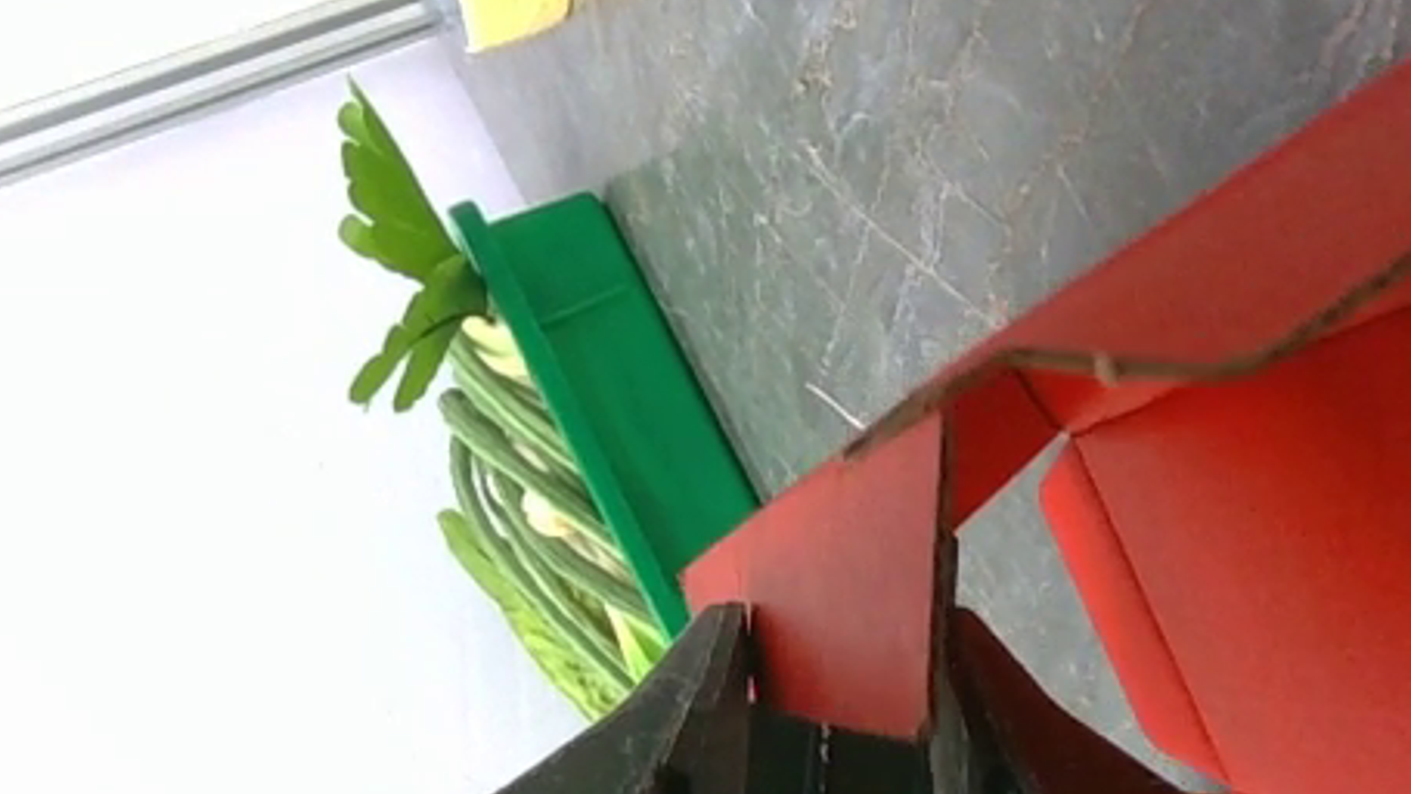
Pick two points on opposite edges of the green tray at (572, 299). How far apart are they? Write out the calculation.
Actual size ≈ 6.1 cm
Edges: (558, 423), (682, 359)
Size in the image = sqrt((682 - 558)^2 + (423 - 359)^2) = 140 px
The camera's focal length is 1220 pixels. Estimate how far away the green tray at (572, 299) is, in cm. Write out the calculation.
Depth = focal length * actual size / size in the image = 1220 * 6.1 / 140 = 53.2 cm
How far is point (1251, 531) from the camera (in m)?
0.19
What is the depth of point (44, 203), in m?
0.71
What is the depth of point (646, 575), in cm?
49.2
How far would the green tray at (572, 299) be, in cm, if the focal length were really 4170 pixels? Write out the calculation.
Depth = focal length * actual size / size in the image = 4170 * 6.1 / 140 = 181.7 cm
